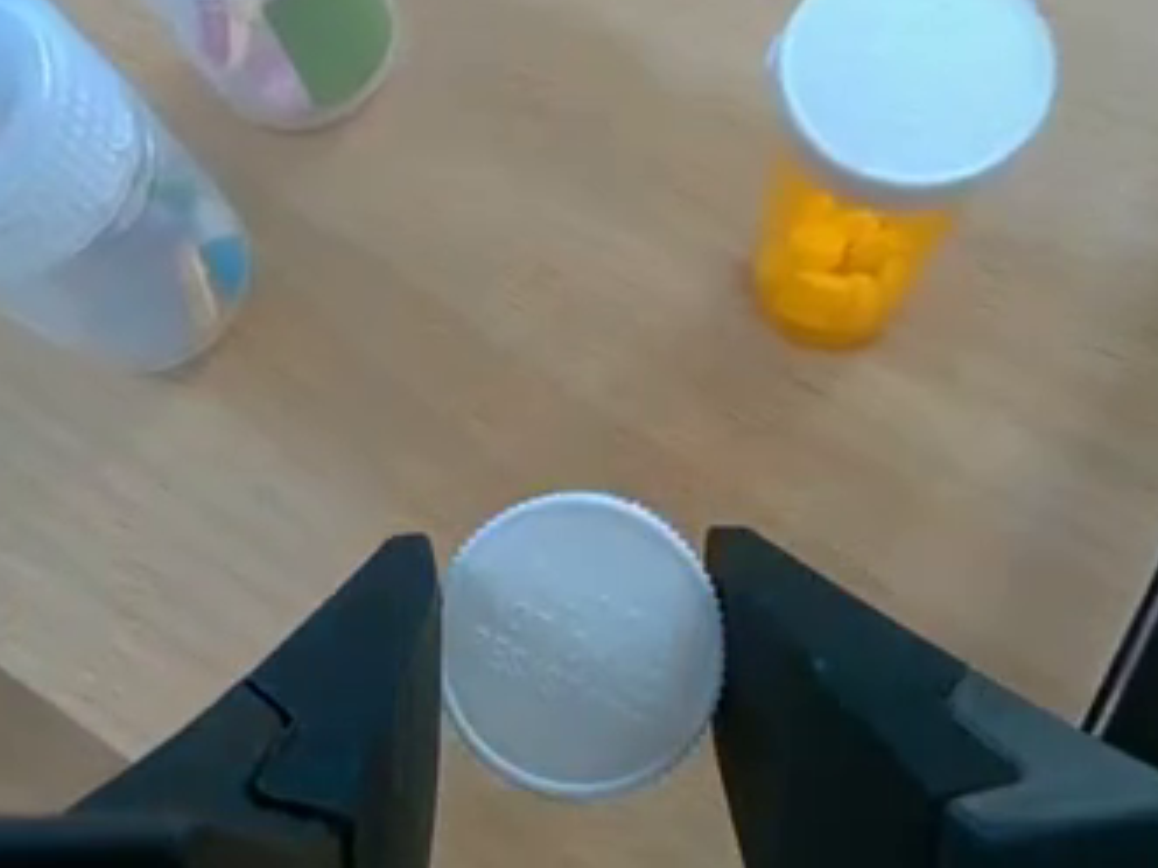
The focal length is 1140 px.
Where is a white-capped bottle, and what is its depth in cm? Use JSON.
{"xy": [579, 645], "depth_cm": 9.4}
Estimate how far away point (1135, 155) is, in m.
0.165
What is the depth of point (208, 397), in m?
0.179
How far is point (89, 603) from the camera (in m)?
0.174
